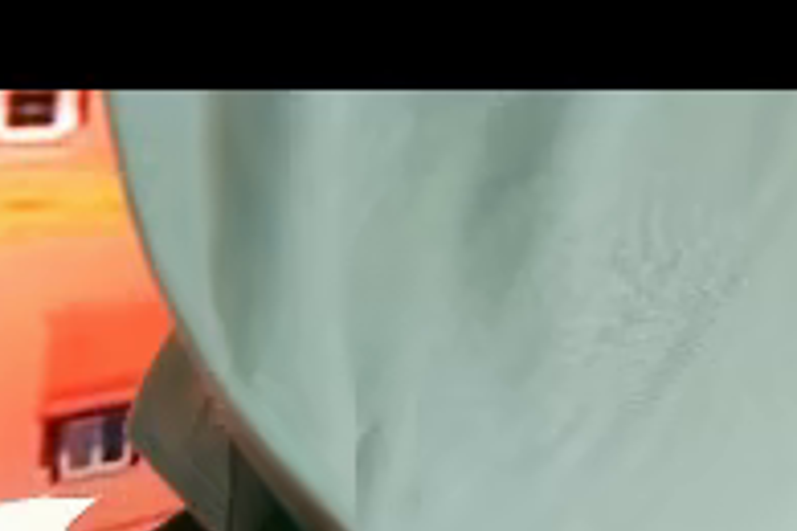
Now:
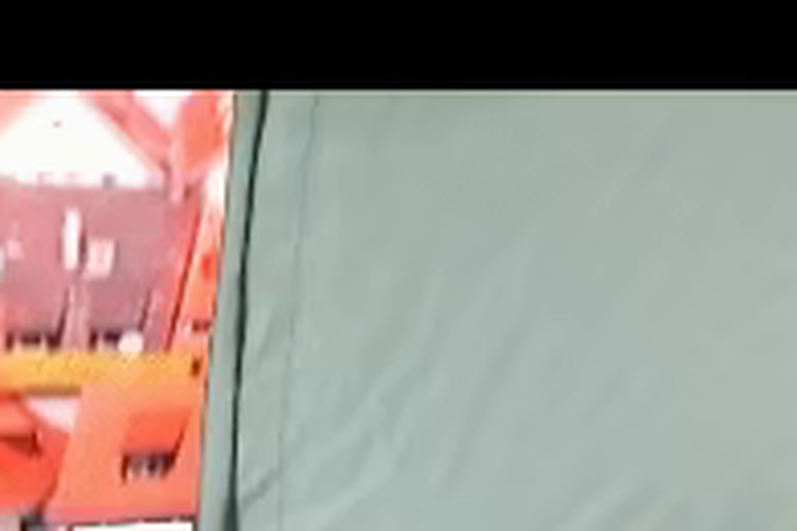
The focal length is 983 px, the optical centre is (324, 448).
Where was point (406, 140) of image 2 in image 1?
out of view
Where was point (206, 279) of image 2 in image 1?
out of view
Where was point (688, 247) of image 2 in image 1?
out of view
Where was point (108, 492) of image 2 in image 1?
out of view
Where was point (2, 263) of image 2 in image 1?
out of view
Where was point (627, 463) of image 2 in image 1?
[668, 388]
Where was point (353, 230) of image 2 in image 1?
out of view
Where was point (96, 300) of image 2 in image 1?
out of view
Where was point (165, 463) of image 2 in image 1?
out of view
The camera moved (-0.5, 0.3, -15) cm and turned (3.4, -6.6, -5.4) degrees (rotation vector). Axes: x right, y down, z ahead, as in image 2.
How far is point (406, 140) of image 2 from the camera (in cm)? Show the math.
Match in image 1: out of view, so can't triangulate
Depth by eye ≈ 26.4 cm
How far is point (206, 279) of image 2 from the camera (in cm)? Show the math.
Match in image 1: out of view, so can't triangulate
Depth by eye ≈ 26.6 cm
